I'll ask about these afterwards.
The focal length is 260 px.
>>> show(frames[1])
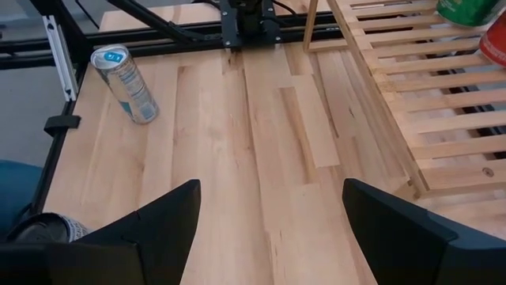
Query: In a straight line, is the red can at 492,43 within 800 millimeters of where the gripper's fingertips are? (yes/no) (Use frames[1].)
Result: yes
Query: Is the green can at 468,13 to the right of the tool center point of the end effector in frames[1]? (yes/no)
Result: yes
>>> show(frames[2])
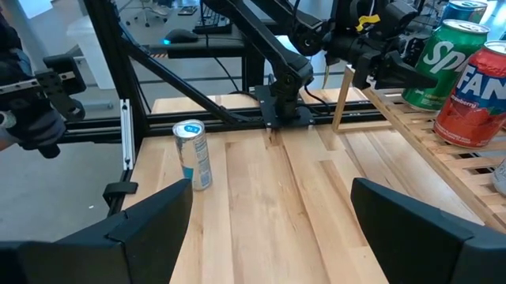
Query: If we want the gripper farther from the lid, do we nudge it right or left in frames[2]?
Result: left
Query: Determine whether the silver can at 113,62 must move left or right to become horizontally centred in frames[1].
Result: right
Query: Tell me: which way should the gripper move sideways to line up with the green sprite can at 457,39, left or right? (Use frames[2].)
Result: right
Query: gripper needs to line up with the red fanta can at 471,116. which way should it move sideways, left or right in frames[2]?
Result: right
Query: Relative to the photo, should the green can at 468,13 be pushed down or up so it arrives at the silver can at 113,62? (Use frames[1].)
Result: down
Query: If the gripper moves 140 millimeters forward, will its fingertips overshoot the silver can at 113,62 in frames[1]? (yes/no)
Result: no
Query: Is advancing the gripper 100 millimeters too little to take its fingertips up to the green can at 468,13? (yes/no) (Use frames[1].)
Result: yes
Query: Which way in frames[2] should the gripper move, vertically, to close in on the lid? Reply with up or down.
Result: up
